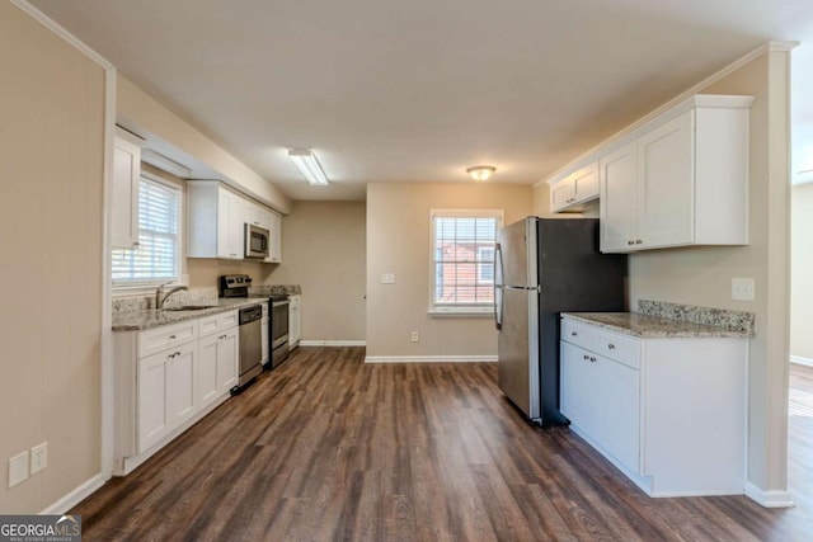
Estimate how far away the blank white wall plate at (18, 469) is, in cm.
168.4
